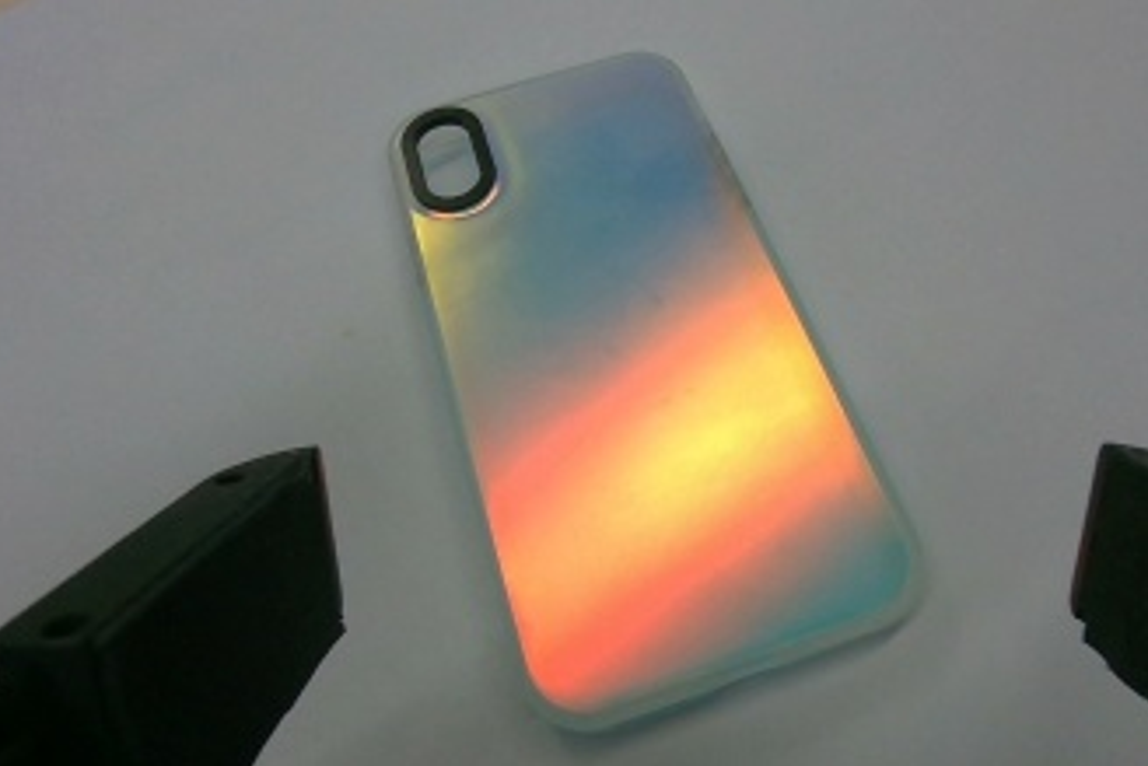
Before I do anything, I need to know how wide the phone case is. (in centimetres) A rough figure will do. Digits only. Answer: 8
